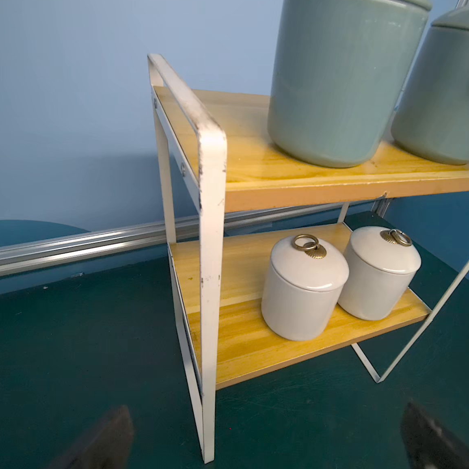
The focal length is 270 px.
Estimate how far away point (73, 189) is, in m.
0.434
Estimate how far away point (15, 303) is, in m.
0.424
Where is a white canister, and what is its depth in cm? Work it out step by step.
Pixel: (307, 276)
Endpoints: (279, 334), (320, 240)
Apparent size = √((320 - 279)² + (334 - 240)²) = 103 px
Actual size ≈ 9.5 cm
Depth = focal length · actual size / apparent size = 270 · 9.5 / 103 = 24.9 cm
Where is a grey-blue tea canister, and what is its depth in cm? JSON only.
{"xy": [350, 34], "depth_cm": 12.2}
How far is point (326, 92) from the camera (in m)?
0.136
